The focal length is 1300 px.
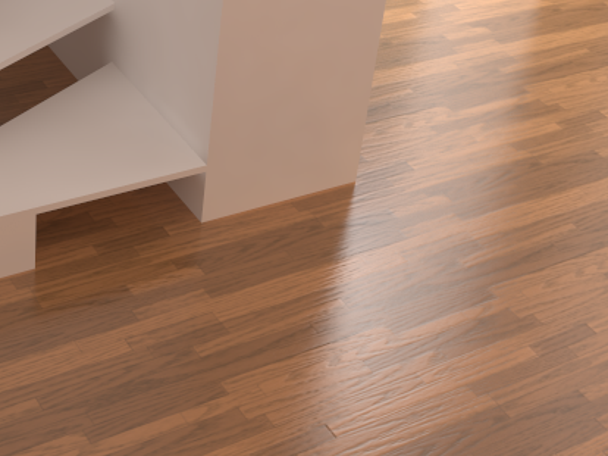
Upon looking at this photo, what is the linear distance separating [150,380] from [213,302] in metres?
0.31

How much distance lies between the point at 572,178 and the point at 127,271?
1400mm

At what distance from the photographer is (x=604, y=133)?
4.14 meters

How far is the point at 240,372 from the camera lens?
10.0 ft

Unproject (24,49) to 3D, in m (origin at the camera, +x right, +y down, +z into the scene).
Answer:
(-0.72, -0.46, 3.39)

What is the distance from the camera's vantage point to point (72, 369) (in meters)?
3.01

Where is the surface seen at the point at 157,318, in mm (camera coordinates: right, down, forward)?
(-347, 213, 3181)

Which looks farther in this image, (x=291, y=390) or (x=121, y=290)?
(x=121, y=290)

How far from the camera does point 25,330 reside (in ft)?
10.2

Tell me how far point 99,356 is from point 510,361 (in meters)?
0.98

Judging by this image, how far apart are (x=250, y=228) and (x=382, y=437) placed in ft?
2.62

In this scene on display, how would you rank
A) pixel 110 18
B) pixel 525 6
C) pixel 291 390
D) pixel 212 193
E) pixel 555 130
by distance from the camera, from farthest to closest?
pixel 525 6
pixel 555 130
pixel 110 18
pixel 212 193
pixel 291 390

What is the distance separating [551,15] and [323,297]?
198cm

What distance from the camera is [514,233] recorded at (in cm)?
363

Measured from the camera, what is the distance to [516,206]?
12.3 feet

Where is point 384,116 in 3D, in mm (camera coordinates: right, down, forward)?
(250, -347, 4060)

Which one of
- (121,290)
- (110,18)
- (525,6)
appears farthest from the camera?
(525,6)

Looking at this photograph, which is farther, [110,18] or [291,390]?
[110,18]

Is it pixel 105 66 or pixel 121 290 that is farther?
pixel 105 66

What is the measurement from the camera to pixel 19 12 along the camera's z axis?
3547 millimetres

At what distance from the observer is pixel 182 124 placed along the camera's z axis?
3.46 meters

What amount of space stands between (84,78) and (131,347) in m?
0.93

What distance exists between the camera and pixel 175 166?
3376 mm
